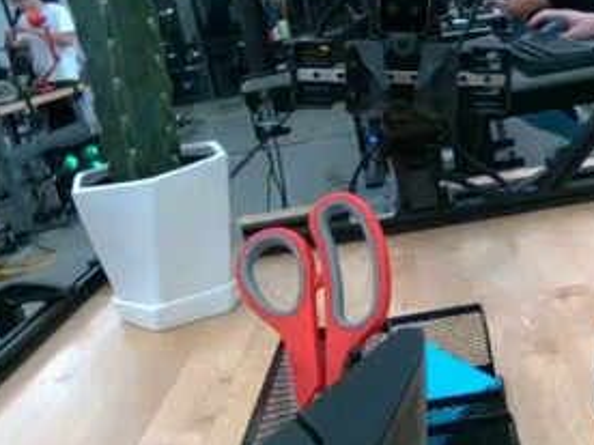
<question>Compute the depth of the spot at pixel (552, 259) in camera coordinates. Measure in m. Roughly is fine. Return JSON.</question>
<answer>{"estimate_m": 0.62}</answer>
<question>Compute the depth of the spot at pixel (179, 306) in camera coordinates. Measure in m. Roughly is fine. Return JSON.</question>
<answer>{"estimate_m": 0.67}</answer>
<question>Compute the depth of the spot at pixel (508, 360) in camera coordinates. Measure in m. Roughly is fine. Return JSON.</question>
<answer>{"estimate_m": 0.47}</answer>
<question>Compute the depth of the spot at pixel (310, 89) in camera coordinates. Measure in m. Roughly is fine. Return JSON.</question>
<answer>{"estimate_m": 0.60}</answer>
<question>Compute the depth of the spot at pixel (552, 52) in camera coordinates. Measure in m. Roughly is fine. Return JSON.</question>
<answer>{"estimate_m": 1.27}</answer>
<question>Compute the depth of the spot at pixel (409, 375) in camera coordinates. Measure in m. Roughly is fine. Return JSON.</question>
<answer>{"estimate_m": 0.08}</answer>
